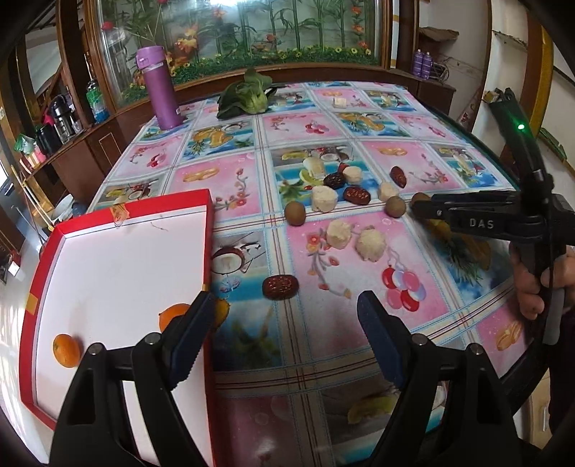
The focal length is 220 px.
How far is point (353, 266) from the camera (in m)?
0.181
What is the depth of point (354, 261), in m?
0.183
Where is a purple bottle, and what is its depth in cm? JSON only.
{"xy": [160, 99], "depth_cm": 36.7}
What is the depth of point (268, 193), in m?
0.246
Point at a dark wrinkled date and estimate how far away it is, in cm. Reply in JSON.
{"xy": [282, 286], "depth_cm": 15.9}
